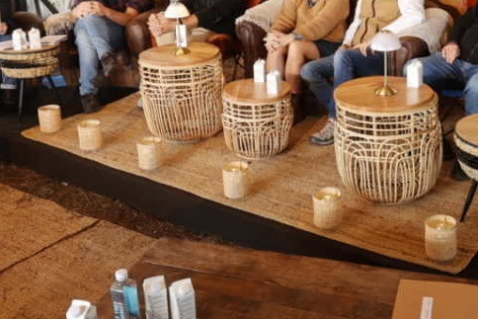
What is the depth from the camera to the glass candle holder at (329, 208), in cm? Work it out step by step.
Edge pixels: (327, 186), (327, 229)
Physical size parallel to the image plane ≈ 17.5 cm
Size in pixels = 229 - 186 = 43 px
Focal length ≈ 670 px
Distance = focal length · physical size / size in pixels = 670 · 17.5 / 43 = 272.7 cm
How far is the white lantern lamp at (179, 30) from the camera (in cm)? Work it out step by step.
Edge pixels: (172, 2), (186, 53)
Physical size parallel to the image plane ≈ 28.7 cm
Size in pixels = √((186 - 172)² + (53 - 2)²) = 53 px
Distance = focal length · physical size / size in pixels = 670 · 28.7 / 53 = 362.8 cm
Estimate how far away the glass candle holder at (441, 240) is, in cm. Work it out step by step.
Edge pixels: (441, 214), (441, 261)
Physical size parallel to the image plane ≈ 17.3 cm
Size in pixels = 261 - 214 = 47 px
Distance = focal length · physical size / size in pixels = 670 · 17.3 / 47 = 246.6 cm
